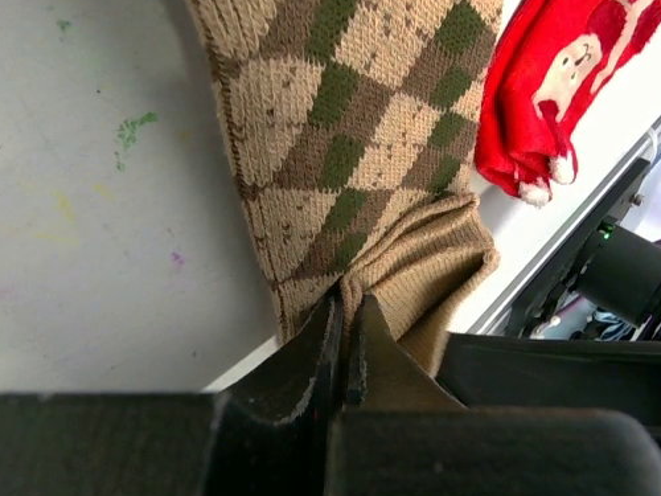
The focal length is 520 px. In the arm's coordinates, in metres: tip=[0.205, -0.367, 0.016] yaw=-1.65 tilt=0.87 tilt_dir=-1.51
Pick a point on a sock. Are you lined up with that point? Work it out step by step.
Sock: pixel (349, 93)
Going straight down, the gripper lands at: (331, 287)
Error right in the picture ~ -0.001 m
Error up in the picture ~ 0.068 m
Picture right, in the arm's axes = (cos(yaw), sin(yaw)) = (cos(-1.65), sin(-1.65)) = (-0.079, -0.997)
Picture up, in the arm's axes = (-sin(yaw), cos(yaw)) = (0.997, -0.079)
Move = error right * picture right + error up * picture up = -0.001 * (-0.079, -0.997) + 0.068 * (0.997, -0.079) = (0.068, -0.004) m
Target = tip + move = (0.205, -0.367) + (0.068, -0.004) = (0.273, -0.371) m
Length of the move = sqrt(0.068**2 + (-0.004)**2) = 0.068 m
Lined up (within 0.02 m)? 0.068 >= 0.02, so no
